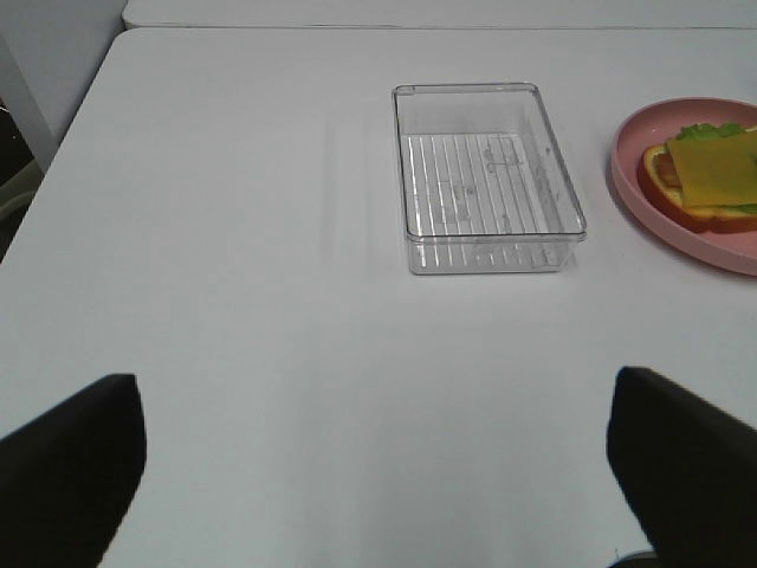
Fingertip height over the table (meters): 0.247
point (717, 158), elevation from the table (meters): 0.035
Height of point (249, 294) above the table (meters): 0.000
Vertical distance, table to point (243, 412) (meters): 0.000
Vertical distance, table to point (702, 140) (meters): 0.033
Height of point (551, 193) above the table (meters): 0.021
